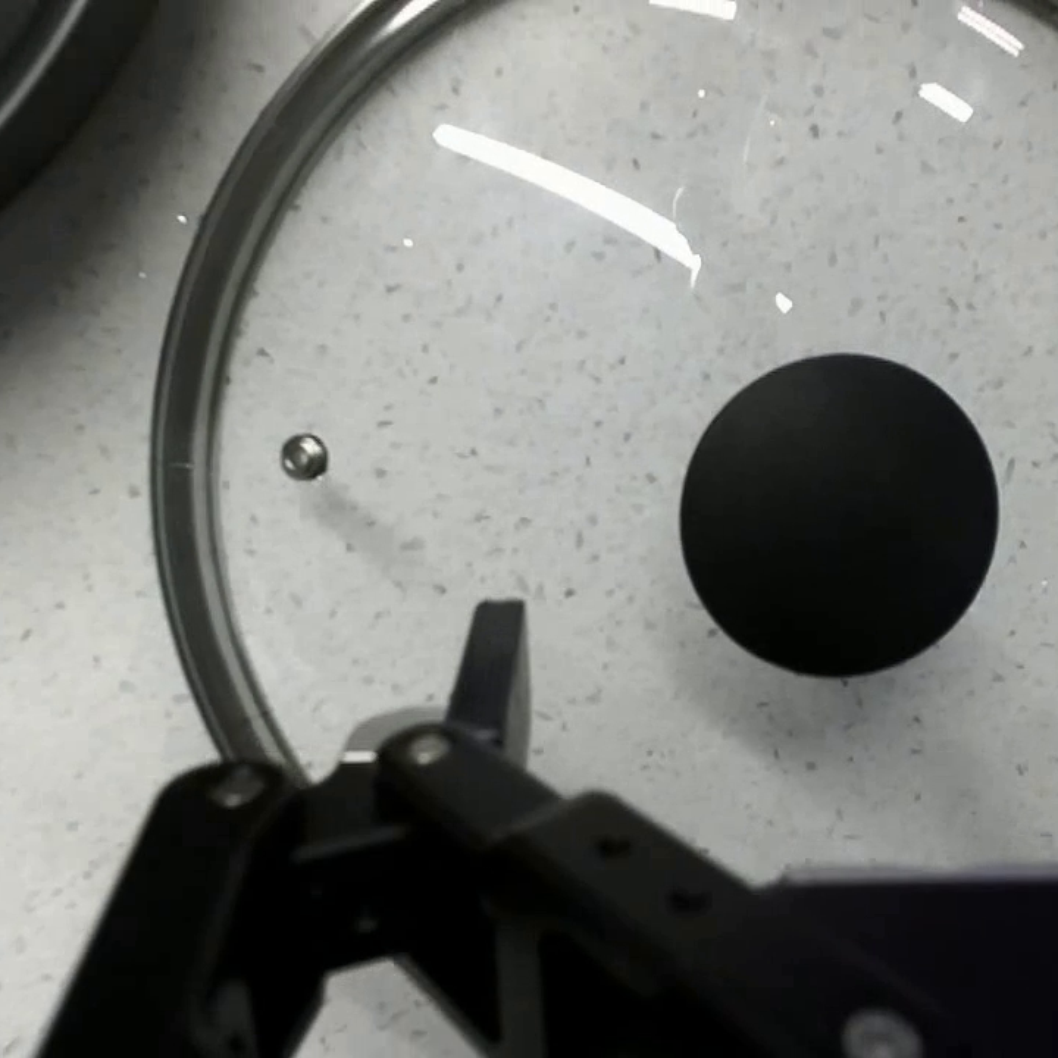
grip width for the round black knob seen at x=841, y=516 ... 5.7 centimeters
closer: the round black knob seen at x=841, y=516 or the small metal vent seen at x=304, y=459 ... the round black knob
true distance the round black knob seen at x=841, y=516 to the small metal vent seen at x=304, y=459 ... 11.5 centimeters
